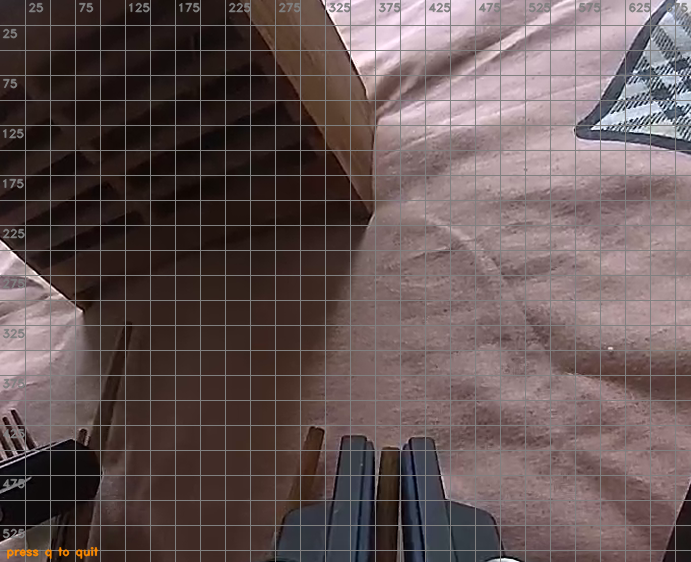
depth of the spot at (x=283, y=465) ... 15.6 centimeters
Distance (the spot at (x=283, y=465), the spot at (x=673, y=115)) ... 15.3 centimeters
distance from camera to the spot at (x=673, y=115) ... 16.9 centimeters
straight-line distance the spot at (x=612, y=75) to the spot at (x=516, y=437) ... 13.3 centimeters
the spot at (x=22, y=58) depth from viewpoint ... 16.4 centimeters
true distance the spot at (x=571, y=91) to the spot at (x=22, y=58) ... 17.8 centimeters
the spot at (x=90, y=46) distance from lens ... 16.2 centimeters
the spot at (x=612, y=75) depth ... 19.3 centimeters
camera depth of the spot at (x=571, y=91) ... 19.7 centimeters
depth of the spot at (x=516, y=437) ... 13.2 centimeters
